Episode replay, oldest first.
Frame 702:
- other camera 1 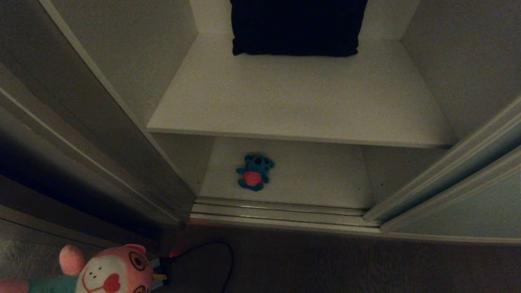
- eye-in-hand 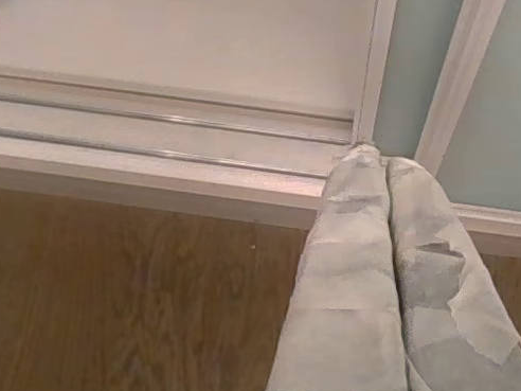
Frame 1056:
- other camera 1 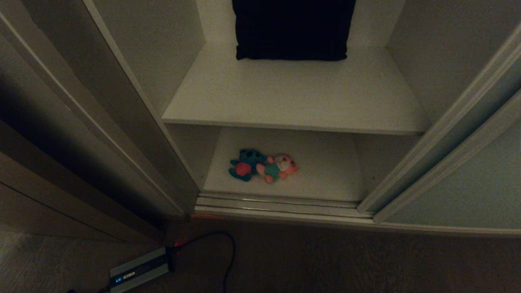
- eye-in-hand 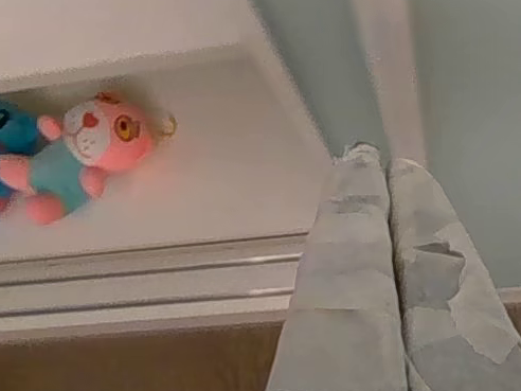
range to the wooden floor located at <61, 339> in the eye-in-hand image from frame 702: 0.722 meters
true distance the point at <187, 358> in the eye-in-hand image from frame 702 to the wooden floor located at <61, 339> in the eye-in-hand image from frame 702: 0.132 meters
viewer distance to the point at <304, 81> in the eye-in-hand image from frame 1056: 0.377 meters
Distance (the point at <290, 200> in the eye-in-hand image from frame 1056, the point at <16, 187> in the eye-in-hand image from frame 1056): 0.358 meters
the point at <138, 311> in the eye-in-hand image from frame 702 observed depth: 0.731 meters
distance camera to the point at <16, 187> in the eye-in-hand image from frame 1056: 0.916 meters
